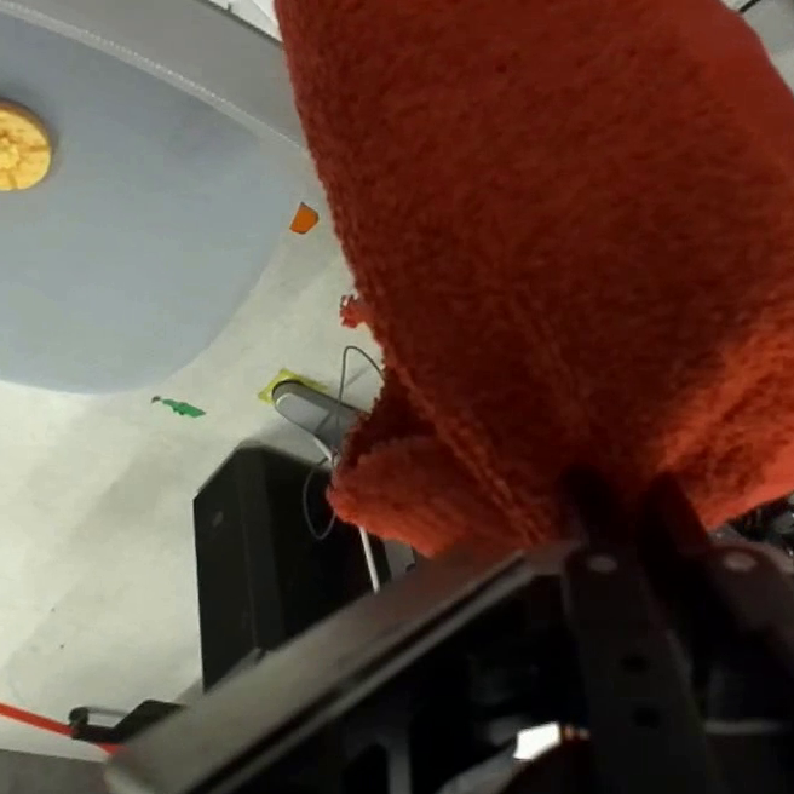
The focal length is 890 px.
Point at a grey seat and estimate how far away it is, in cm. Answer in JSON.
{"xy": [98, 242], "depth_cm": 81.2}
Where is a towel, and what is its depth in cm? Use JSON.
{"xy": [571, 205], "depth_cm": 17.0}
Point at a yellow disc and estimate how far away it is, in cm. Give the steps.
Location: (3, 147)
Endpoints: (1, 99), (1, 190)
Span in pixels = 190 - 99 = 91 px
Actual span ~ 7.4 cm
Distance = focal length * actual span / span in pixels = 890 * 7.4 / 91 = 72.4 cm
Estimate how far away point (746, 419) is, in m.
0.167
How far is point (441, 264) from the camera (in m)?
0.173
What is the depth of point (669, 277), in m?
0.165
